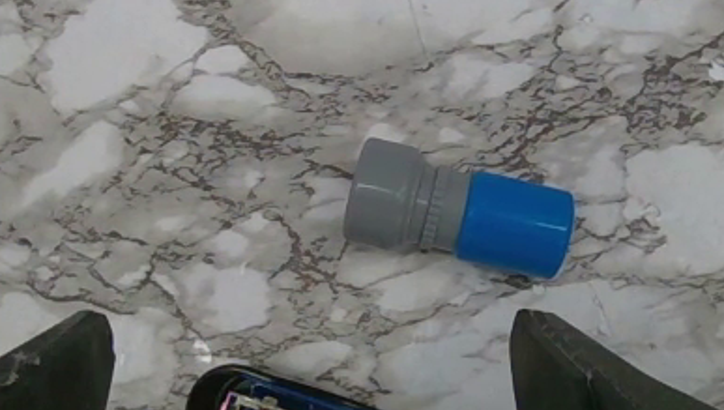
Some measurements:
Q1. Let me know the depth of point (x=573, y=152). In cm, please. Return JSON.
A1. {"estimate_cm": 26.1}

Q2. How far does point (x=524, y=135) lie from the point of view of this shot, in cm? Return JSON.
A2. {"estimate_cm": 26.4}

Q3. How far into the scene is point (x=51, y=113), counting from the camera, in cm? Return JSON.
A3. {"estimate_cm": 27.9}

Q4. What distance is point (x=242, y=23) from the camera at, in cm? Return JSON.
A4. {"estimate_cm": 27.9}

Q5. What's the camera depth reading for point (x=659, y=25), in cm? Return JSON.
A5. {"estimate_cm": 26.6}

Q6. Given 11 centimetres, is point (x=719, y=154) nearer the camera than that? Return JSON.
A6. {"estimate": false}

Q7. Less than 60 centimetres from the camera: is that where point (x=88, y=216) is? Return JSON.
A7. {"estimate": true}

